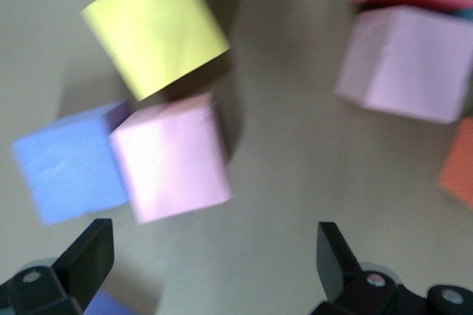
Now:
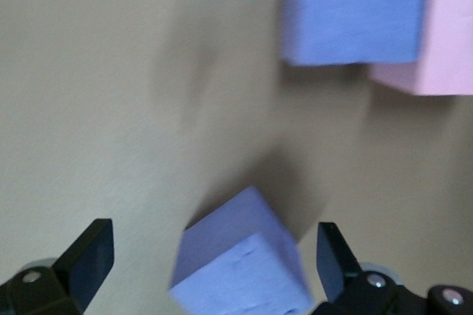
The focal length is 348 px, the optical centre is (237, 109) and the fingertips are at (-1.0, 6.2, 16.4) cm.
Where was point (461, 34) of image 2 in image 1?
[155, 174]
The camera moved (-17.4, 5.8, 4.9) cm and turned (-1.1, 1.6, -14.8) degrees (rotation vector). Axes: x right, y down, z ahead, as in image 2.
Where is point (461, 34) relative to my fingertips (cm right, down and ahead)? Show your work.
Same point in image 1: (155, 174)
Lens distortion: small
With the camera's turn undone = (155, 174) rotated by (1.1, -1.6, 14.8) degrees = (132, 143)
Disparity in x = 132 − 461 = -329 px
Pixels from centre = 132 − 237 = -105 px
Depth = (focal length × move right − pixels from centre × move ahead) ÷ disparity = (348 × (-17.4) − (-105) × 4.9) ÷ (-329) = (-6055.2 − (-514.5)) ÷ (-329) = -5540.7 ÷ (-329) = 16.8 cm
Right of the camera = (x − centre x) × depth ÷ focal length = (461 − 237) × 16.8 ÷ 348 = 10.8 cm
Down from the camera = (y − centre y) × depth ÷ focal length = (34 − 109) × 16.8 ÷ 348 = -3.6 cm
Offset = (right, down, depth) − fingertips = (10.8, -3.6, 16.8) − (-1.0, 6.2, 16.4) = (11.8, -9.8, 0.4) cm
Between the fingers? no
